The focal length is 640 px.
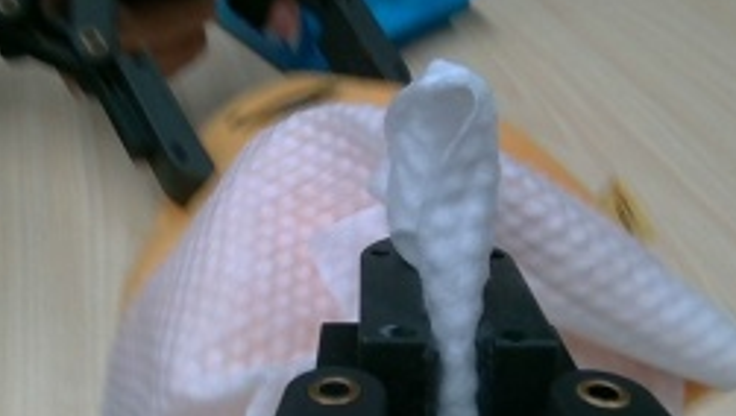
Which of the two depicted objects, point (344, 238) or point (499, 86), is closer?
point (344, 238)

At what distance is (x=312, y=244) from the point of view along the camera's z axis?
10.5 cm

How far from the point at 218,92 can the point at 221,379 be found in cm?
24.8

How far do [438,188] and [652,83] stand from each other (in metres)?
0.275

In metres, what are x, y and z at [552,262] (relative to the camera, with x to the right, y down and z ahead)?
(0.030, 0.009, 0.102)

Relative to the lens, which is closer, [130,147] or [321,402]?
[321,402]

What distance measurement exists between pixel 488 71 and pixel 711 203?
4.95 inches

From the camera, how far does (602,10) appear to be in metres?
0.378

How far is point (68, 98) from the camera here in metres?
0.317

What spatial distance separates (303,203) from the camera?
4.31 inches

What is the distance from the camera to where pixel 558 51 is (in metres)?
0.345

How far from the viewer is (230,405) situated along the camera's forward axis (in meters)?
0.092

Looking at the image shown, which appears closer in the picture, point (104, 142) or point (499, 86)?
point (104, 142)

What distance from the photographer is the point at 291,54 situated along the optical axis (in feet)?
1.028

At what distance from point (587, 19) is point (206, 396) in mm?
344

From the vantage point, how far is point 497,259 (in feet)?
0.314

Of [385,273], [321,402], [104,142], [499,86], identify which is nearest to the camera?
[321,402]

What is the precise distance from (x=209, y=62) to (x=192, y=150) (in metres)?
0.199

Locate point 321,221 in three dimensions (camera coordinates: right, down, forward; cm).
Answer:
(-0.8, 0.2, 10.8)

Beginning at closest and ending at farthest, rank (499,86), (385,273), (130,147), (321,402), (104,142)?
1. (321,402)
2. (385,273)
3. (130,147)
4. (104,142)
5. (499,86)

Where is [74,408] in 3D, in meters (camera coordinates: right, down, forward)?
(-0.092, 0.063, 0.196)

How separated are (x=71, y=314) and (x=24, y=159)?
0.097m

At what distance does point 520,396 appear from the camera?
74 millimetres
